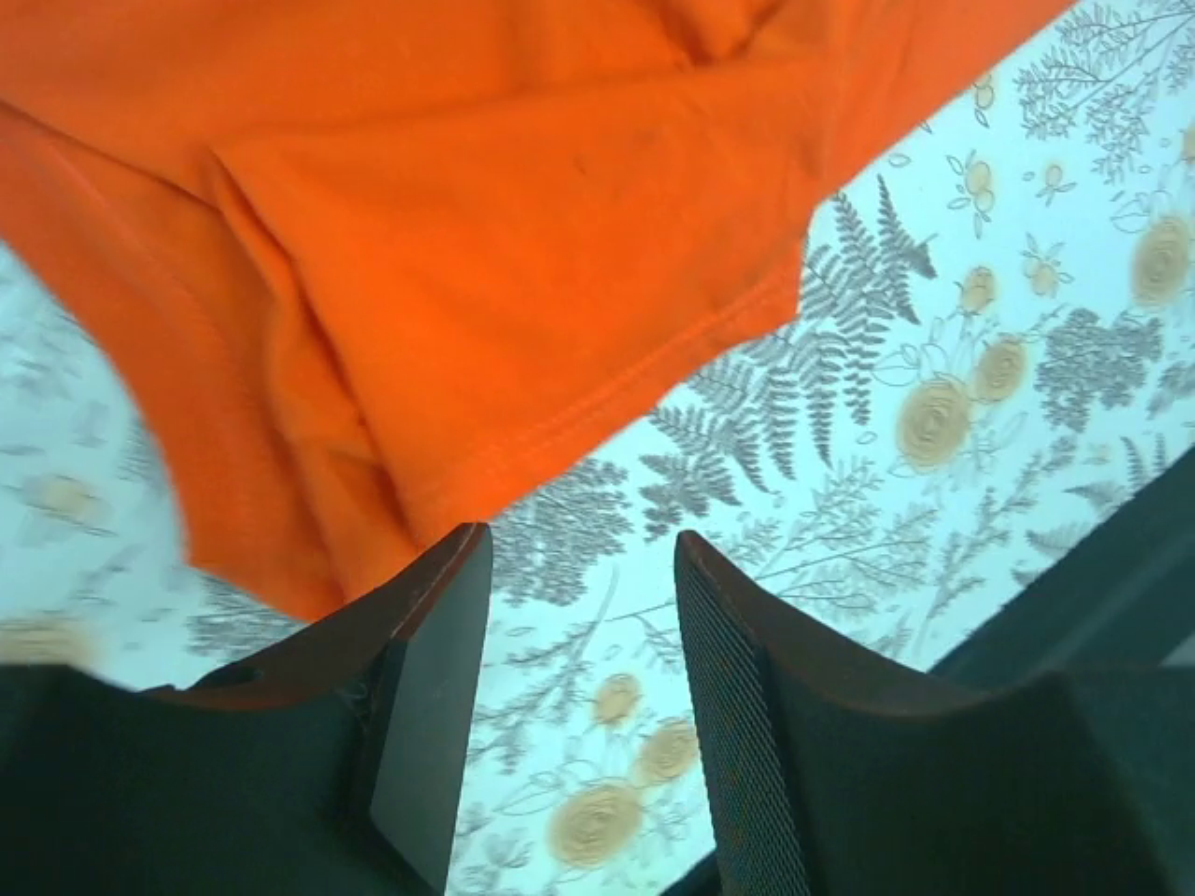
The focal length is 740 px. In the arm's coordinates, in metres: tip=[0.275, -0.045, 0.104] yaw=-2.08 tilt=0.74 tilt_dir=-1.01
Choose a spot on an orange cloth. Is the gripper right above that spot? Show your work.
Orange cloth: at (387, 251)
Where the gripper would land: (483, 463)
Offset right in the image: about -0.023 m
Offset up in the image: about 0.059 m
Image right, in the arm's axes = (cos(yaw), sin(yaw)) = (cos(-2.08), sin(-2.08)) = (-0.487, -0.873)
Image up, in the arm's axes = (-sin(yaw), cos(yaw)) = (0.873, -0.487)
Move = offset right * image right + offset up * image up = -0.023 * (-0.487, -0.873) + 0.059 * (0.873, -0.487) = (0.063, -0.009) m
Target = tip + move = (0.275, -0.045) + (0.063, -0.009) = (0.338, -0.054) m
Length of the move = sqrt(0.063^2 + (-0.009)^2) = 0.064 m
Lined up (within 0.02 m)? 0.064 >= 0.02, so no
